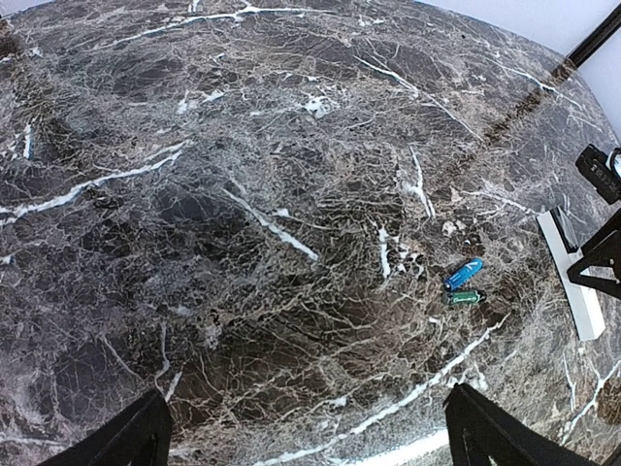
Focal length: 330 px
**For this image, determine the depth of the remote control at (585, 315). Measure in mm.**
~262 mm.

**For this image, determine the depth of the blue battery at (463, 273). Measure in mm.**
~248 mm.

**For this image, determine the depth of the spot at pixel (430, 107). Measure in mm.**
~320 mm.

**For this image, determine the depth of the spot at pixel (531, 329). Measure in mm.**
~256 mm.

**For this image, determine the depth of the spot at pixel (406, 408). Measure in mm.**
~211 mm.

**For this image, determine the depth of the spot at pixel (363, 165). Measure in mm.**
~272 mm.

